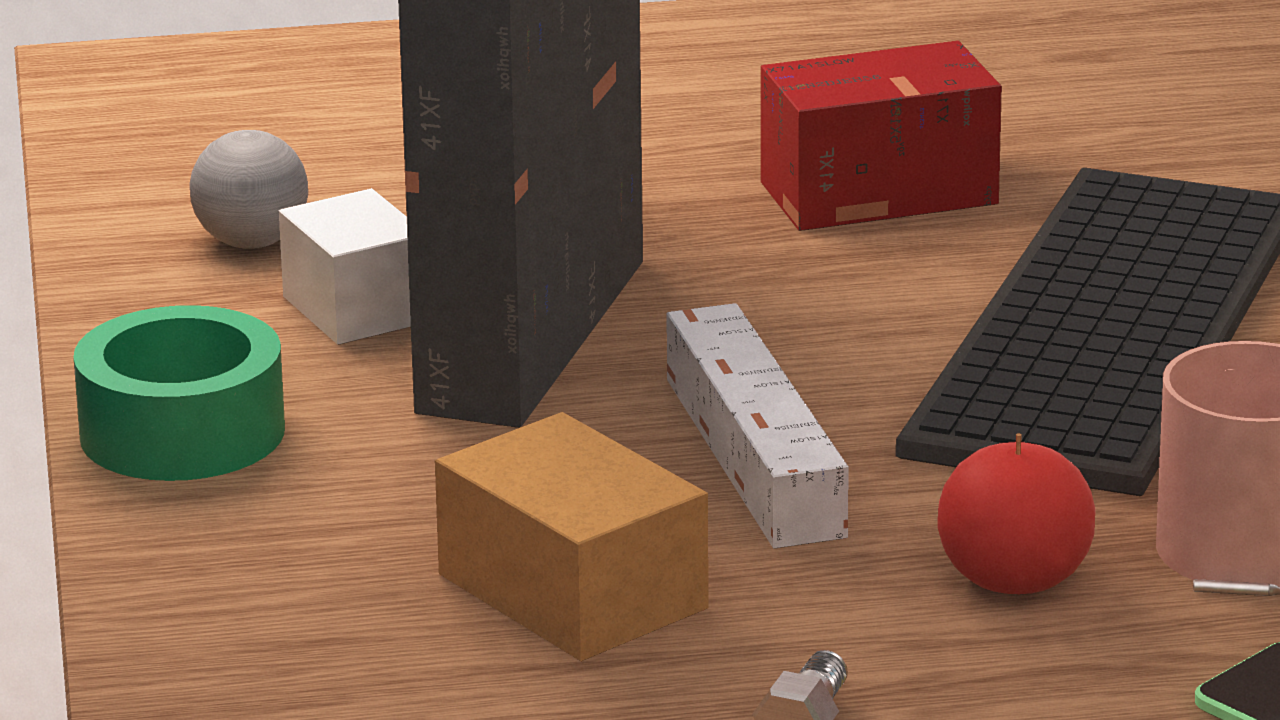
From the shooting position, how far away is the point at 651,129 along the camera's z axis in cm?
269.6

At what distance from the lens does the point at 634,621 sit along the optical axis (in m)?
2.146

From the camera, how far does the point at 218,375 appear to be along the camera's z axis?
90.59 inches

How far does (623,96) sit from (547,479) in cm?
35.4

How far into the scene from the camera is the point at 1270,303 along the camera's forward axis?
2472 millimetres

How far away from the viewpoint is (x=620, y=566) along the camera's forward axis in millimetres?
2127

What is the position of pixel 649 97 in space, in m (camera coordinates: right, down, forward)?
(0.006, -0.159, 2.740)

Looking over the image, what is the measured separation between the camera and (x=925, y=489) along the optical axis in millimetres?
2283

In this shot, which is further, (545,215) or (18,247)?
(18,247)

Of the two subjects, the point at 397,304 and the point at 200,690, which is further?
the point at 397,304

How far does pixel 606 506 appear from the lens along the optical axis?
7.007 feet

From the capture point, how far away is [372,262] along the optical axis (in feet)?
7.969

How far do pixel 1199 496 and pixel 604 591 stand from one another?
0.293m

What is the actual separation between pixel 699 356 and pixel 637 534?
0.221m

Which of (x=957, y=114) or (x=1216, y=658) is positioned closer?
(x=1216, y=658)

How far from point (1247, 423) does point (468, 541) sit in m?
0.377

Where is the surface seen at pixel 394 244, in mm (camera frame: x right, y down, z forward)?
(-132, -62, 2432)
